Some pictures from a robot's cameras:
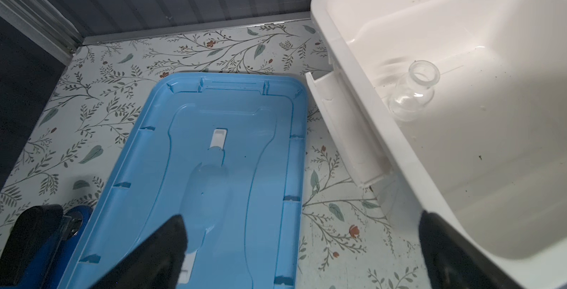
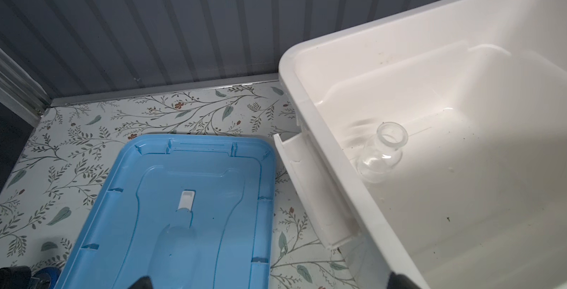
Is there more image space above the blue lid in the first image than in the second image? no
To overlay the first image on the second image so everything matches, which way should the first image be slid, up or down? down
